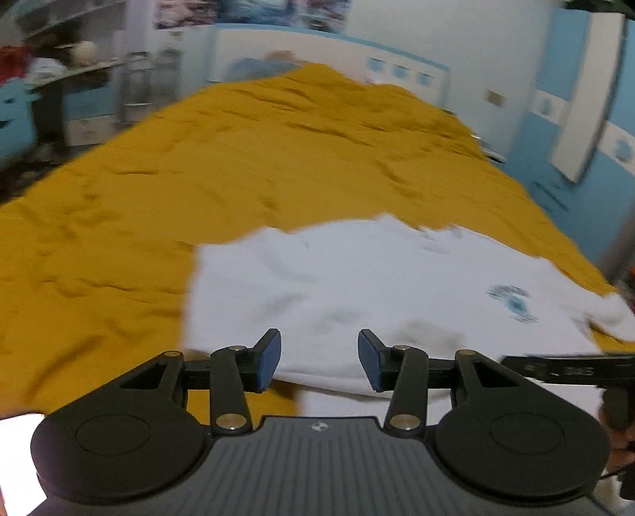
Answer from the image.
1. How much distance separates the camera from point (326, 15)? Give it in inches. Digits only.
55.8
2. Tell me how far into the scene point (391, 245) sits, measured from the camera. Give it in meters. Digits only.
0.473
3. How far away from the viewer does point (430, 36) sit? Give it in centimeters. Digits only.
146.5
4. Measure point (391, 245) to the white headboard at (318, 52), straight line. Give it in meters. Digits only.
1.740
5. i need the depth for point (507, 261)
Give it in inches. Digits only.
19.9
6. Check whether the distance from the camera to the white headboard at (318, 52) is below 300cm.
yes
